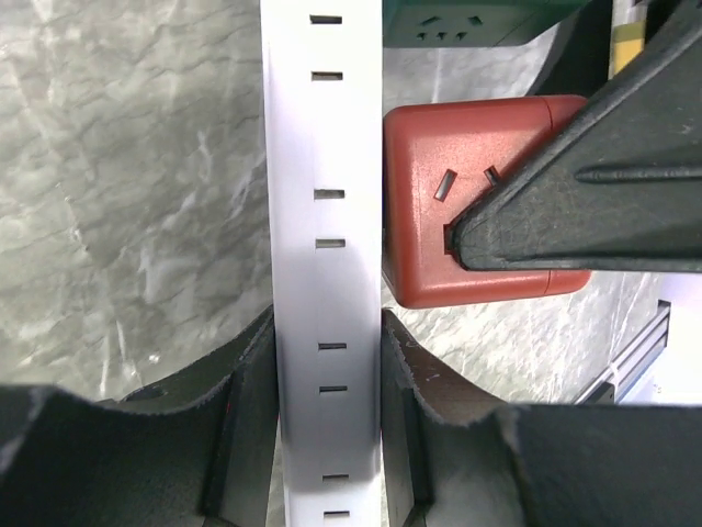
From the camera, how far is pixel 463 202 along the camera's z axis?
112mm

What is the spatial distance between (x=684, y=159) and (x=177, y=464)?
12.4 cm

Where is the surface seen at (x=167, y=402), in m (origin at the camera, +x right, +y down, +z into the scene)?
(-0.030, 0.022, 0.069)

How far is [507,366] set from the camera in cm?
35.5

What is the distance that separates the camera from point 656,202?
0.342ft

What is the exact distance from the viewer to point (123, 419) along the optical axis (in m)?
0.04

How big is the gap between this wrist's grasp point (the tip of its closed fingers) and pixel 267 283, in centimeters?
6.3

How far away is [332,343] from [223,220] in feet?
0.30

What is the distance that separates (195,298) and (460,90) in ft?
0.63

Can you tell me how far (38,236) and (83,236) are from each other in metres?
0.01

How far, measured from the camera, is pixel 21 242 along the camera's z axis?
0.14 metres

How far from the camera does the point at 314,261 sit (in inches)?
4.48

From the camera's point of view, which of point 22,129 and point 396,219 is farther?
point 22,129

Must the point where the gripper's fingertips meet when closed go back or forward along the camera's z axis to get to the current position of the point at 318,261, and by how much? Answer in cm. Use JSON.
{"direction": "back", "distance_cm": 3.6}

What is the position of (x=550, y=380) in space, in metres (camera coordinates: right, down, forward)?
(0.194, 0.110, 0.412)

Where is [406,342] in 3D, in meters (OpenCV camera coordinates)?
(0.014, 0.019, 0.108)

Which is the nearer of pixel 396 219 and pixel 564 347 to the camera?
pixel 396 219

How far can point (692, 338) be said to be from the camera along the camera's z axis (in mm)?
596

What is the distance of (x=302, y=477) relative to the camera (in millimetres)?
132

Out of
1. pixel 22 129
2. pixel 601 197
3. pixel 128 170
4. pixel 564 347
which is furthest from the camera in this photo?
pixel 564 347

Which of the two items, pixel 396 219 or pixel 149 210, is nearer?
pixel 396 219

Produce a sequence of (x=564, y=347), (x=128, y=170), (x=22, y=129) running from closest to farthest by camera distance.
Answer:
(x=22, y=129) < (x=128, y=170) < (x=564, y=347)

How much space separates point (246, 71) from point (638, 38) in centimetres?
34.4

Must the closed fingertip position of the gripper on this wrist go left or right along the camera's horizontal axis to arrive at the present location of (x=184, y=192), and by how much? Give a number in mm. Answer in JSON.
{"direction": "left", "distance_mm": 60}

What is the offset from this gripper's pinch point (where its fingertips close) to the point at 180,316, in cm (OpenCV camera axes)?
(-6.5, 0.3, 3.1)

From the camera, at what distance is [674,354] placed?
62.2 cm

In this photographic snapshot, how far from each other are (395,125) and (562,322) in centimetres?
35.9
